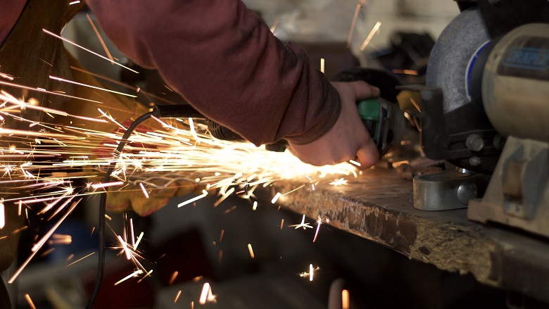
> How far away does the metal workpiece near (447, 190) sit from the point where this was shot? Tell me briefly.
I'd say 106.5 centimetres.
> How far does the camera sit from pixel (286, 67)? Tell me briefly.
That's 110.3 centimetres.
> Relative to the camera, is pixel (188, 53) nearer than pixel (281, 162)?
yes
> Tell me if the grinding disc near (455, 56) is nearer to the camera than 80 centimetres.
no
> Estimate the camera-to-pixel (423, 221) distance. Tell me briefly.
The camera is 102.2 centimetres from pixel (423, 221).
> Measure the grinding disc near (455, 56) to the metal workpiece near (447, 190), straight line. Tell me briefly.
17.0 centimetres or so.
